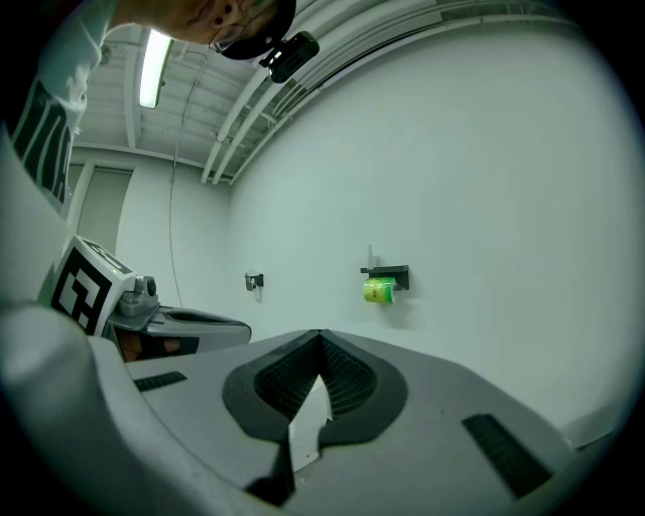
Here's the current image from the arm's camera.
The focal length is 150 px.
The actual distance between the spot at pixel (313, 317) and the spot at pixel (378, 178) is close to 834 mm.
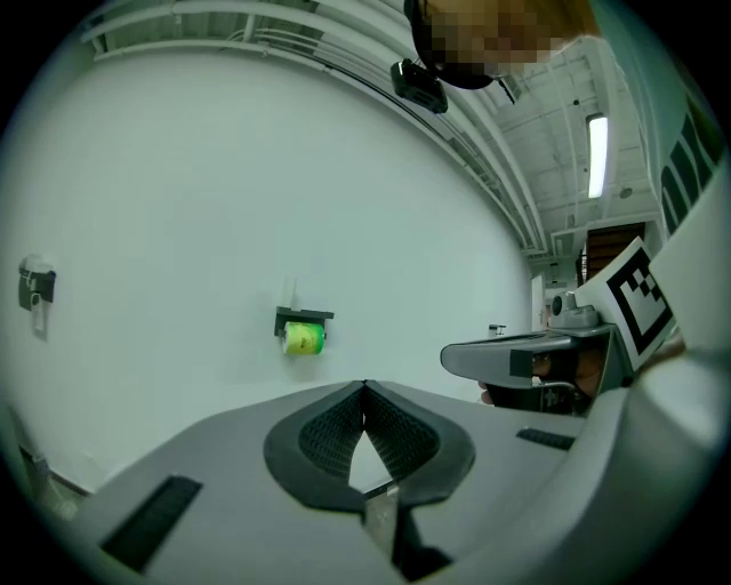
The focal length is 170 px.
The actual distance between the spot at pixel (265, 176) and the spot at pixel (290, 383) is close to 757 mm.
